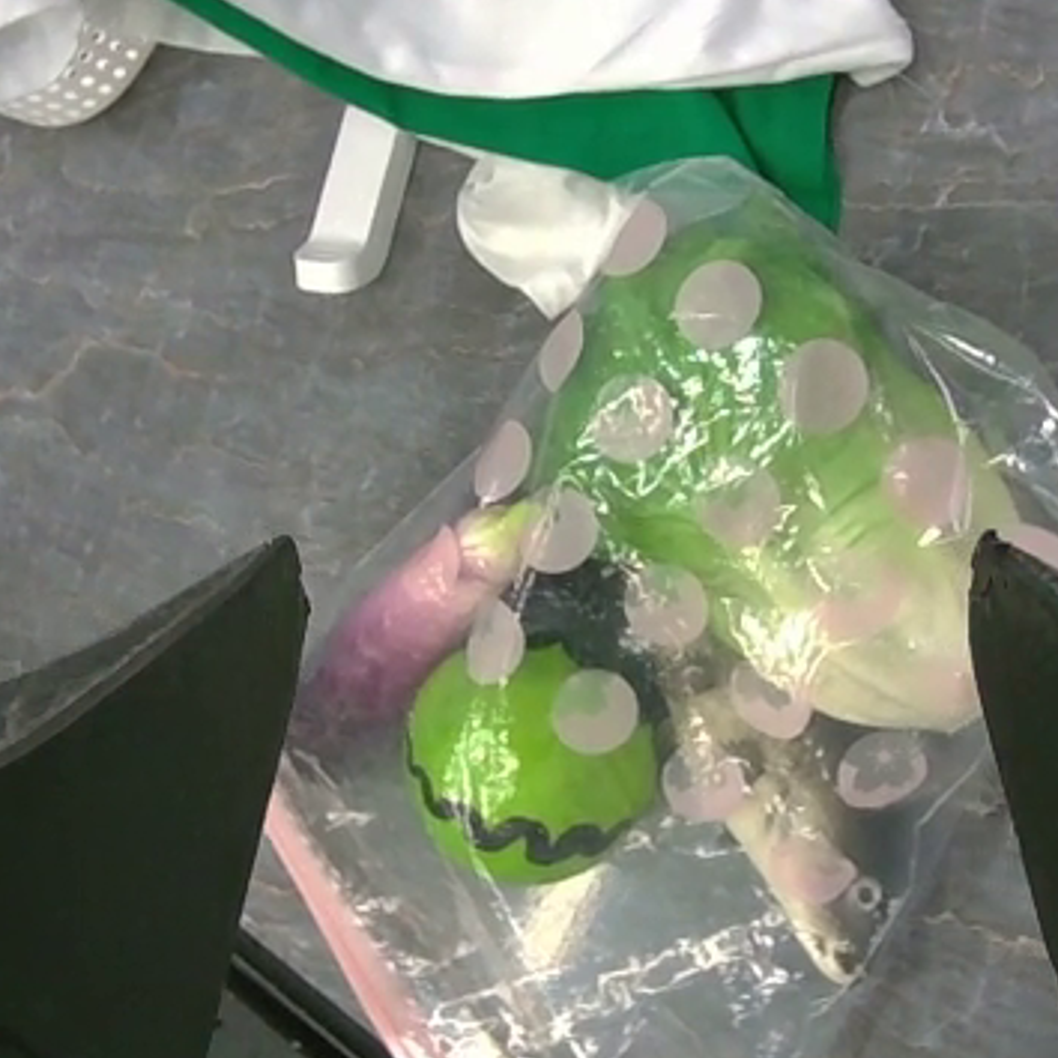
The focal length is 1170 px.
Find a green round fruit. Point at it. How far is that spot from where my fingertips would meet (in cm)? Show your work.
Where the fingertips would meet: pixel (633, 576), depth ≈ 14.9 cm
Green round fruit: pixel (530, 760), depth ≈ 35.3 cm
Ahead = object depth − fingertip depth = 35.3 − 14.9 = 20.4 cm
Right of the fingertips ≈ -3.4 cm
Down from the fingertips ≈ 8.4 cm
Straight-line distance = √(ahead² + right² + down²) = √(20.4² + (-3.4)² + 8.4²) = 22.3 cm
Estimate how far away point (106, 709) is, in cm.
9.6
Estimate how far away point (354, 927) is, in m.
0.416
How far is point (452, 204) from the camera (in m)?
0.516
